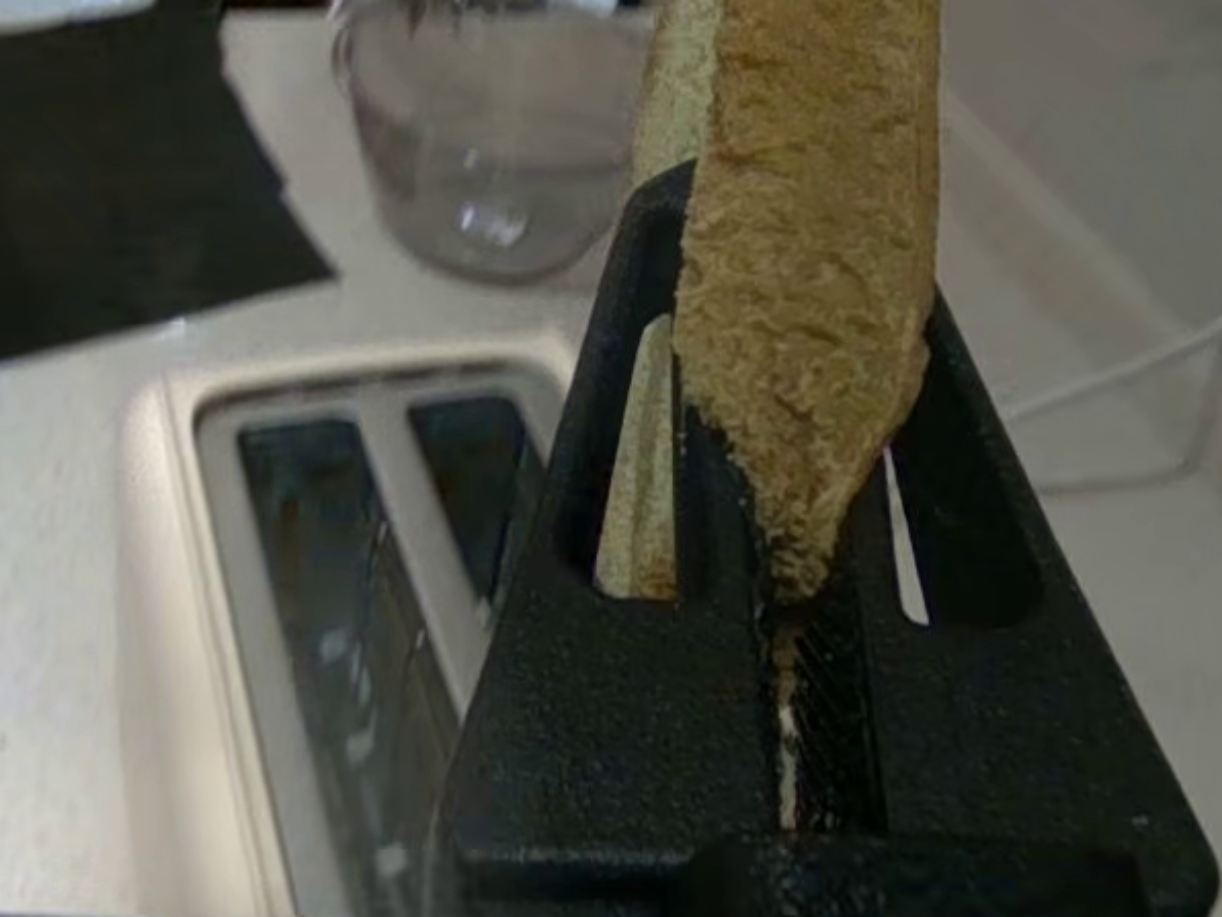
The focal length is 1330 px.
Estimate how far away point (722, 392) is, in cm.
8.6
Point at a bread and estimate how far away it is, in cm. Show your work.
Pixel: (819, 165)
Edge pixels: (717, 53), (937, 77)
Apparent span = √((937 - 717)² + (77 - 53)²) = 221 px
Actual span ≈ 1.6 cm
Distance = focal length · actual span / apparent span = 1330 · 1.6 / 221 = 9.6 cm
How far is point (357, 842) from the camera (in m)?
0.242
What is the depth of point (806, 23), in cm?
9.7
